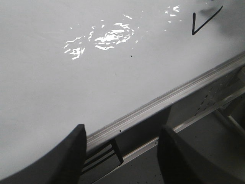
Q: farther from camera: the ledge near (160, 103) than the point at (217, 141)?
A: No
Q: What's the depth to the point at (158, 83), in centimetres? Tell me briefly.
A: Maybe 26.1 centimeters.
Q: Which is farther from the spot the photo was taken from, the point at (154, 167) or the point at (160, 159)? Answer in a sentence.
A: That's the point at (154, 167).
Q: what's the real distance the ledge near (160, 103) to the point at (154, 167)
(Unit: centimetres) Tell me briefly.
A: Somewhere around 85.2 centimeters.
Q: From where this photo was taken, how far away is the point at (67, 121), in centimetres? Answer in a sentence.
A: It's roughly 23.2 centimeters from the lens.
